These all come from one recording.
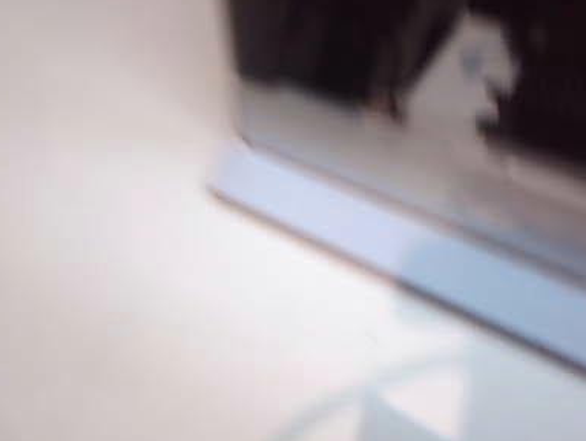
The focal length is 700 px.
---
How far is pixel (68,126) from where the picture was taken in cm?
24.8
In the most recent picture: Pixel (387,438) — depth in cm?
19.3
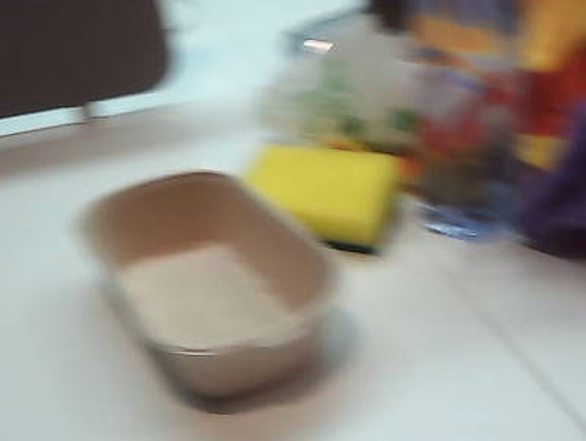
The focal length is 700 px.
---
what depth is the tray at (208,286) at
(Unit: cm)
43.4
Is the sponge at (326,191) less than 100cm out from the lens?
Yes
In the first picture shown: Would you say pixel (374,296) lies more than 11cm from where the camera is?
Yes
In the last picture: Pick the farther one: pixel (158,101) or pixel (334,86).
pixel (158,101)
